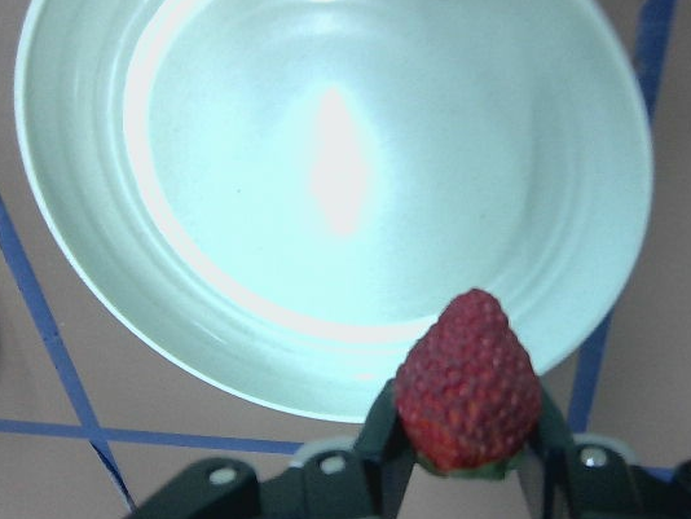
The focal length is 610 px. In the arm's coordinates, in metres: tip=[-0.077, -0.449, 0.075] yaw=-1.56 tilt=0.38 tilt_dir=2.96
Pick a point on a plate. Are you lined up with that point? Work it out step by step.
Plate: at (285, 152)
Spot straight below the gripper: (468, 249)
Gap right in the image ≈ -0.064 m
Gap up in the image ≈ 0.038 m
Image right, in the arm's axes = (cos(yaw), sin(yaw)) = (cos(-1.56), sin(-1.56)) = (0.011, -1.000)
Image up, in the arm's axes = (-sin(yaw), cos(yaw)) = (1.000, 0.011)
Move = gap right × image right + gap up × image up = -0.064 × (0.011, -1.000) + 0.038 × (1.000, 0.011) = (0.037, 0.064) m
New position = tip + move = (-0.077, -0.449) + (0.037, 0.064) = (-0.040, -0.385) m
Distance to move = √(0.037² + 0.064²) = 0.074 m
Lined up (within 0.02 m)? 0.074 ≥ 0.02, so no
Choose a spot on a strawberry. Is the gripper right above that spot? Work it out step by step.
Strawberry: at (466, 385)
Spot straight below the gripper: (468, 249)
Gap right in the image ≈ 0.001 m
Gap up in the image ≈ 0.024 m (measured parallel to the ground, though from here the point appears below the landing spot)
Image right, in the arm's axes = (cos(yaw), sin(yaw)) = (cos(-1.56), sin(-1.56)) = (0.011, -1.000)
Image up, in the arm's axes = (-sin(yaw), cos(yaw)) = (1.000, 0.011)
Move = gap right × image right + gap up × image up = 0.001 × (0.011, -1.000) + 0.024 × (1.000, 0.011) = (0.024, -0.001) m
New position = tip + move = (-0.077, -0.449) + (0.024, -0.001) = (-0.053, -0.450) m
Distance to move = √(0.024² + (-0.001)²) = 0.024 m
Lined up (within 0.02 m)? 0.024 ≥ 0.02, so no
